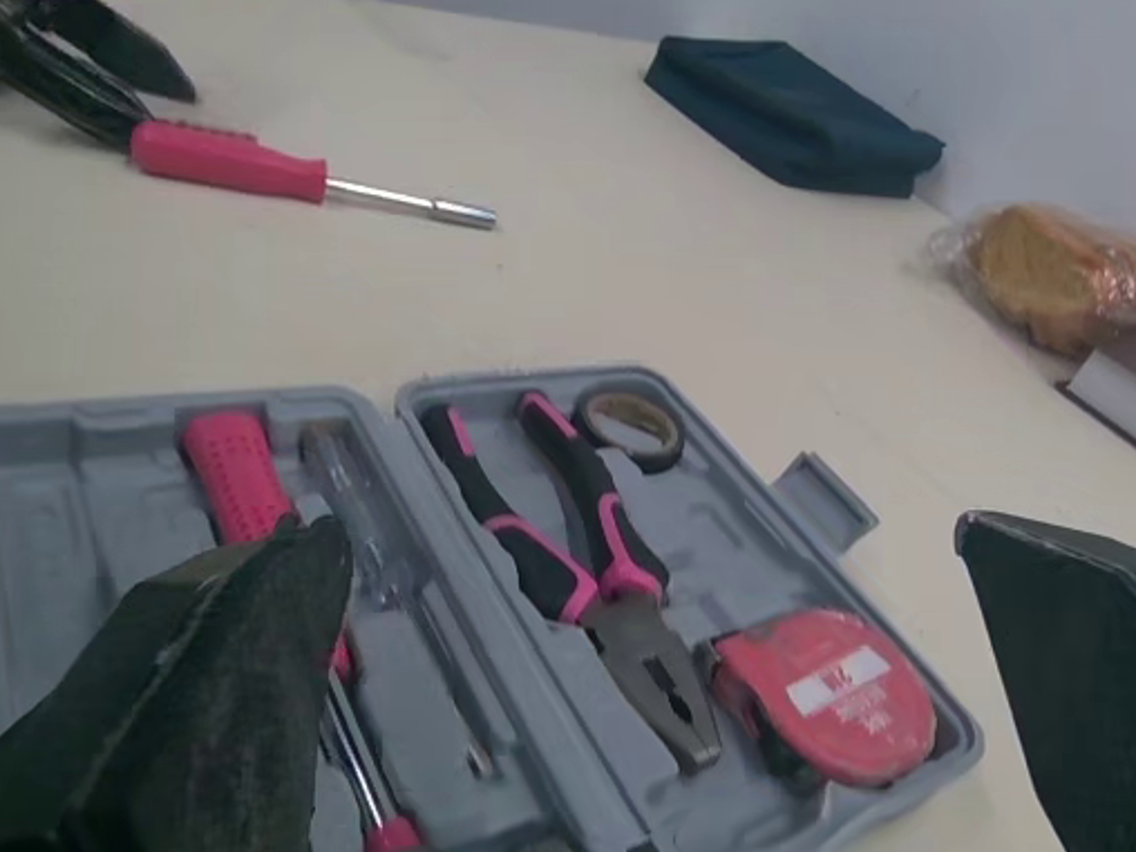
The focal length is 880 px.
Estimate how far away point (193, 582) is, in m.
0.073
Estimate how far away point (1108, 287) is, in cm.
55.3
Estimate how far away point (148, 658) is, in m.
0.062
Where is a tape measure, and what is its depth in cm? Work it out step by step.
Pixel: (828, 694)
Edges: (716, 698), (929, 698)
Size in the image = 929 - 716 = 213 px
Physical size ≈ 6.4 cm
Depth = focal length × physical size / size in the image = 880 × 6.4 / 213 = 26.4 cm
